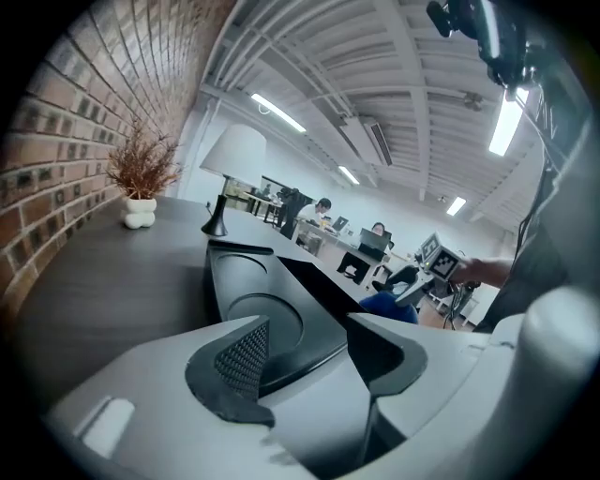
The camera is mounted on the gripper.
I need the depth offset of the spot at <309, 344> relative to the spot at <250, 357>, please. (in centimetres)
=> ~6.5 cm
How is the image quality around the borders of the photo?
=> The corners are dark and the view is strongly curved, as with a fisheye lens.
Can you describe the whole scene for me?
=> A gripper reaches over a dark table that holds a black tray, a lamp with a white shade and a reddish-brown plant in a white vase, next to a brick wall. Behind it is an office-like room with people at desks under a white ceiling with strip lights. Someone's arm and dark clothing are visible on the right.
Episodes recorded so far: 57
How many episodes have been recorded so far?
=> So far, 57 episodes have been recorded.
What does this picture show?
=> It shows a fisheye view from a gripper over a dark table with a black tray, a lamp and a plant, with people working at desks in the background.
